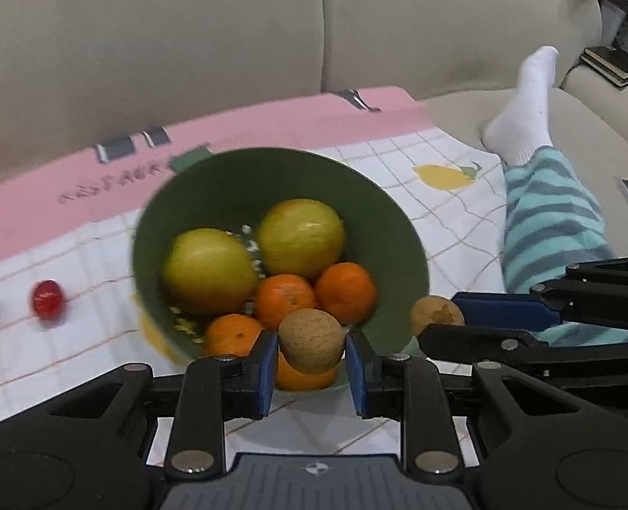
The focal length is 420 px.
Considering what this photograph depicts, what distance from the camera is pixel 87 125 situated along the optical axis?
1.304 ft

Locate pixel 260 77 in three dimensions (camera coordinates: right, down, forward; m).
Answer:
(-0.067, -0.222, 0.486)

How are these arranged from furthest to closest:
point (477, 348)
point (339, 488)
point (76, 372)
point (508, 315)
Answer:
point (76, 372) → point (508, 315) → point (477, 348) → point (339, 488)

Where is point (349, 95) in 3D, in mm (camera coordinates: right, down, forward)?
(48, -217, 537)

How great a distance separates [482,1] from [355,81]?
31.7 centimetres

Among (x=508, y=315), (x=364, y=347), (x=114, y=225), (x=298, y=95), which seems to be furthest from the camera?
(x=298, y=95)

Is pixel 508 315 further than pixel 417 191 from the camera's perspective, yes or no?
No

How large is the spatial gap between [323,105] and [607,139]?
0.655m

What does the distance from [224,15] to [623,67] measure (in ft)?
3.539

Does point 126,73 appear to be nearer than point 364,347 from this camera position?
No

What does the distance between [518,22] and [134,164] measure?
755mm

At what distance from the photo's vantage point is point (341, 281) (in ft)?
1.003

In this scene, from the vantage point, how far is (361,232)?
334 mm

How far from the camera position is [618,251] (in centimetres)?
46.2

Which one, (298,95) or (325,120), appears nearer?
(325,120)

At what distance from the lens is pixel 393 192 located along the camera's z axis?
1.472ft

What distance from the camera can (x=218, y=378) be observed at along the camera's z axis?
9.4 cm

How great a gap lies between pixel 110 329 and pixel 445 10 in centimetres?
65.1

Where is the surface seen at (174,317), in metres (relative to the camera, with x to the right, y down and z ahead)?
(-0.100, 0.046, 0.286)

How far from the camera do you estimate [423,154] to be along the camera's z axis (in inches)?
19.65

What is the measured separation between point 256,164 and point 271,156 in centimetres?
1.3

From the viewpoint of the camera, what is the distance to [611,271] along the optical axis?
0.546 ft

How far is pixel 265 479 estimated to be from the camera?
0.193 feet
